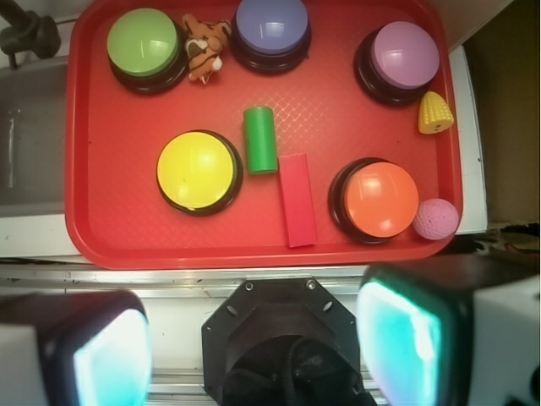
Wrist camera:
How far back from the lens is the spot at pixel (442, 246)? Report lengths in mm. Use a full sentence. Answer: From the viewpoint of this photo, the spot at pixel (442, 246) is 276 millimetres away.
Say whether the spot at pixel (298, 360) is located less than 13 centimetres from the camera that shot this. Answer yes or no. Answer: No.
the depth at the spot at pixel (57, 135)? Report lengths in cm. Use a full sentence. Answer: The z-distance from the camera to the spot at pixel (57, 135) is 29.0 centimetres.
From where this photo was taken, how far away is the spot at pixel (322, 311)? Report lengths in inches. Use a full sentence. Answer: From where the picture was taken, the spot at pixel (322, 311) is about 10.5 inches away.
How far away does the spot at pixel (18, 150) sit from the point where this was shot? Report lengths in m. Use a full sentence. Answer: In camera coordinates, the spot at pixel (18, 150) has a depth of 0.289 metres.
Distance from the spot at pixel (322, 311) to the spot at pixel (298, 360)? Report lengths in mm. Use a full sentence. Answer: The real-world distance between the spot at pixel (298, 360) and the spot at pixel (322, 311) is approximately 81 millimetres.
